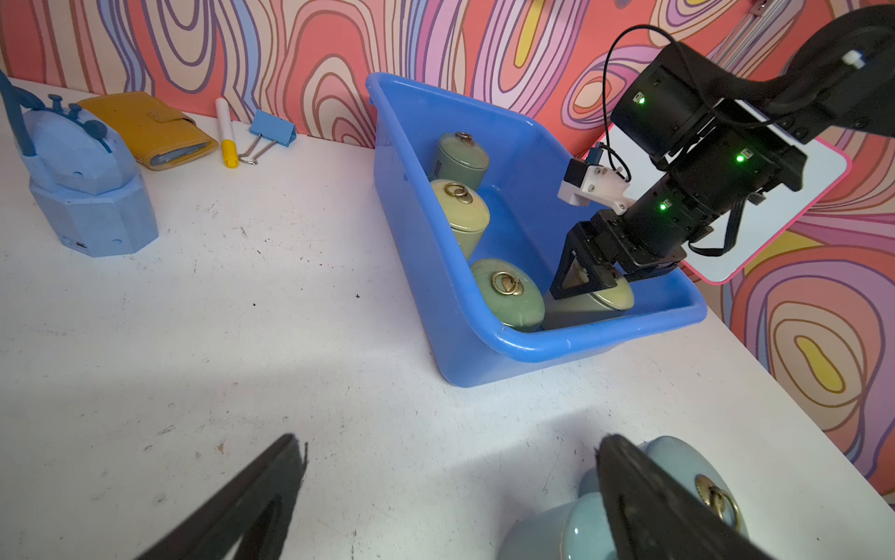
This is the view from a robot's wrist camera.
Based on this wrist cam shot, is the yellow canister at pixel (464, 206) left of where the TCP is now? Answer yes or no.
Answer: no
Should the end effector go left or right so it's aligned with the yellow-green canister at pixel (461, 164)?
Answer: right
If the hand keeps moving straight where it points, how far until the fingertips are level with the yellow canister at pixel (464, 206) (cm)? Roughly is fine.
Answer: 26 cm
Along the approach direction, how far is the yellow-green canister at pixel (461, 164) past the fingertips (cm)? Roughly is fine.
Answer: 38 cm
